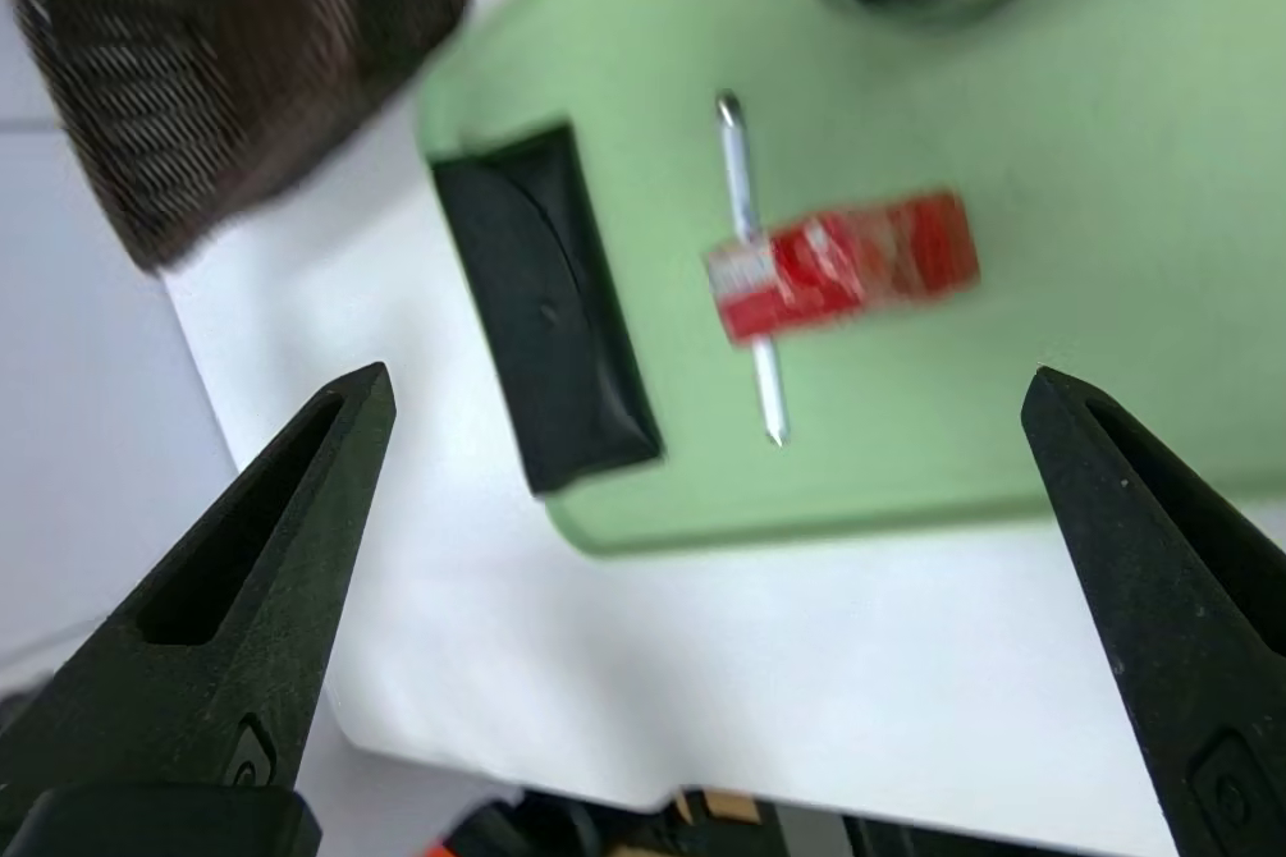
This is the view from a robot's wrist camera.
Say which is nearer to the lens: the black pouch or the white pen.
The white pen sits closer.
teleop here, will the black pouch fit between the pads at 0.2 m open? Yes or no?
Yes.
What's the overall length of the black pouch?
Roughly 0.156 m at its longest.
